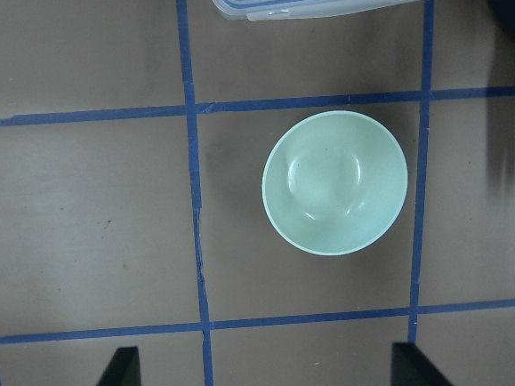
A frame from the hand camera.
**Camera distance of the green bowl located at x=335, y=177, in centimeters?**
around 43.2 centimeters

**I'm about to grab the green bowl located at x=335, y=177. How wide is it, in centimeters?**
around 13.4 centimeters

